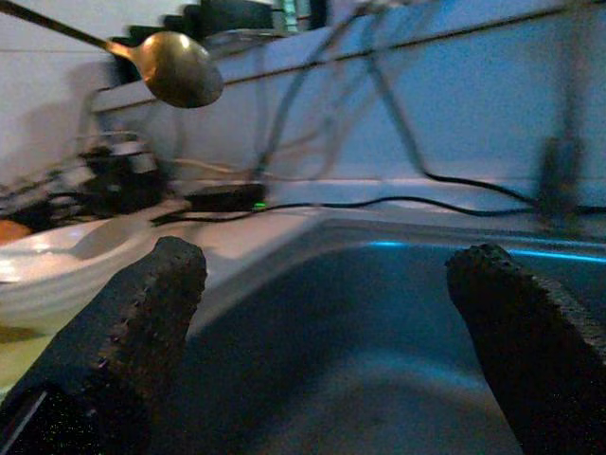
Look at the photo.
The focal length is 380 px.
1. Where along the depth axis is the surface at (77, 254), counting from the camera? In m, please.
0.390 m
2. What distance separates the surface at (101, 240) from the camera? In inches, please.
15.3 in
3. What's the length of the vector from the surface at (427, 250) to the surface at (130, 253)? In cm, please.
28.4 cm
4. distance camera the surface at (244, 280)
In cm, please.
38.7 cm
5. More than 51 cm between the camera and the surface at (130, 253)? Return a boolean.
False
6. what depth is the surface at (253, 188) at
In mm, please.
602 mm
